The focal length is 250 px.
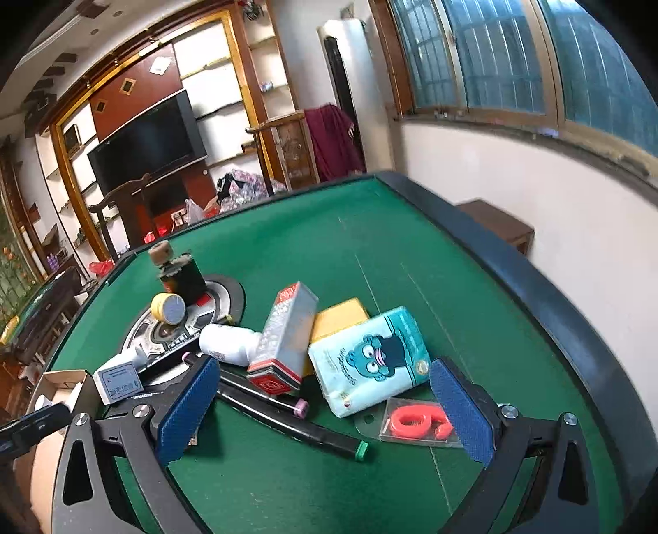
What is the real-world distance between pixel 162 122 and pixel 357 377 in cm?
242.0

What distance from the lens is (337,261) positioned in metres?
0.33

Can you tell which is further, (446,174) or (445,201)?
(446,174)

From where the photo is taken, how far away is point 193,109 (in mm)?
1591

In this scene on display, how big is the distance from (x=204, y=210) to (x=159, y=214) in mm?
622

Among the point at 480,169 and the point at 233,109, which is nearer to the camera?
the point at 480,169

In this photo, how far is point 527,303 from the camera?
0.19 meters

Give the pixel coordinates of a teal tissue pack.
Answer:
(370, 362)

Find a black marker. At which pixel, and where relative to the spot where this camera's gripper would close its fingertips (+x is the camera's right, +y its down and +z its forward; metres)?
[288,419], offset (-0.027, 0.058, 0.028)

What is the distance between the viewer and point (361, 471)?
0.13 metres

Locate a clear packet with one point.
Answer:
(415, 423)

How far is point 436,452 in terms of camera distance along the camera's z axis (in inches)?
4.98

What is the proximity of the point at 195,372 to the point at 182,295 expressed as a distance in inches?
10.55

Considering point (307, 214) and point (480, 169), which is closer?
point (307, 214)

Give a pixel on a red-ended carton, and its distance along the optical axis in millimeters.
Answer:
(284, 337), 175 millimeters

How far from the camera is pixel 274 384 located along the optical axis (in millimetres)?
162

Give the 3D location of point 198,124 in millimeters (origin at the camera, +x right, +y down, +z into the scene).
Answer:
(-1117, -1402, 1689)

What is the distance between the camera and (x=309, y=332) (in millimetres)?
195

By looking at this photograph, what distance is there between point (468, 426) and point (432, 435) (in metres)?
0.08

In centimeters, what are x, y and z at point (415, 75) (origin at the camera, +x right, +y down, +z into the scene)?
(68.5, -158.3, 133.8)

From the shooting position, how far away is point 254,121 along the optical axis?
5.660 ft
